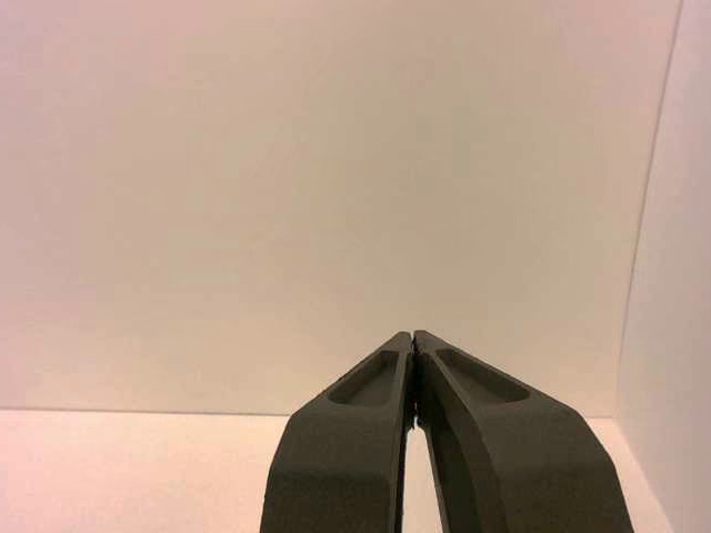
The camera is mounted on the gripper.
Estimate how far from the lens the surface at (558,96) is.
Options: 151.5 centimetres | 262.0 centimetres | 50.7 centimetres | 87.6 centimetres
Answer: 50.7 centimetres
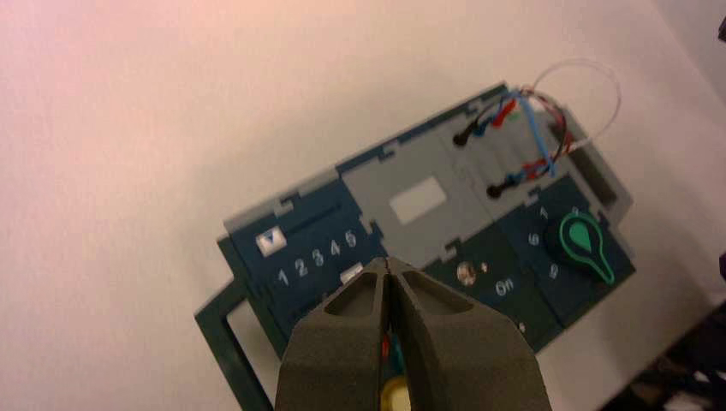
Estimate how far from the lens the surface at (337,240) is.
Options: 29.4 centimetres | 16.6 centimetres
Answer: 29.4 centimetres
